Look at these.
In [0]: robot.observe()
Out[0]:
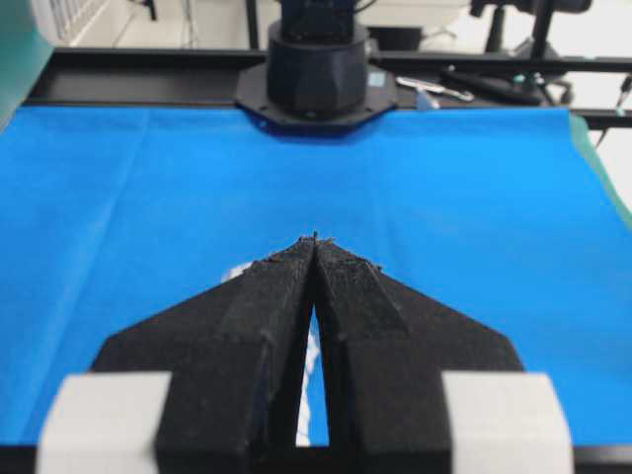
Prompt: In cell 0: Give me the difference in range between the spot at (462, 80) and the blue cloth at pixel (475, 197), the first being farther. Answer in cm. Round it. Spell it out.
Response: twenty-four centimetres

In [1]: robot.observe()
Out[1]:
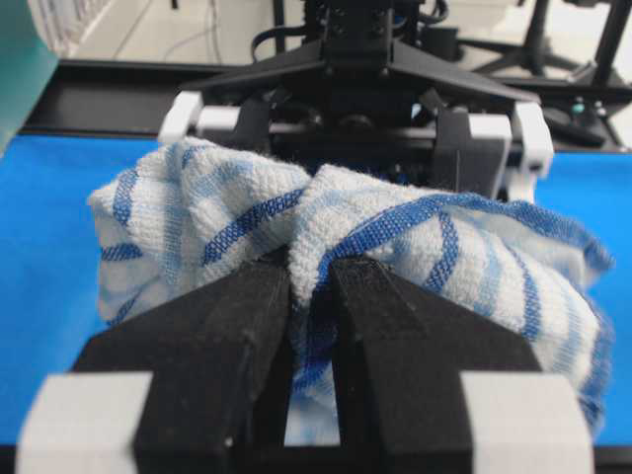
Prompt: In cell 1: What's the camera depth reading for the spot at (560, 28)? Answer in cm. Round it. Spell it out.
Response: two hundred forty-three centimetres

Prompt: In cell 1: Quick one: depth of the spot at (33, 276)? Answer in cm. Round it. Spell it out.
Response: fifty-three centimetres

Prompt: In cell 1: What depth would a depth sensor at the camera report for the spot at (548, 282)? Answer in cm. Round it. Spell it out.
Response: twelve centimetres

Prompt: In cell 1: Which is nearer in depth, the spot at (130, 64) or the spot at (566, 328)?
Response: the spot at (566, 328)

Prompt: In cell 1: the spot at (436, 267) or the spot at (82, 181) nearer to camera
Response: the spot at (436, 267)

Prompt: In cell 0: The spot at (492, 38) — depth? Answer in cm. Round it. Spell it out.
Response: two hundred forty centimetres

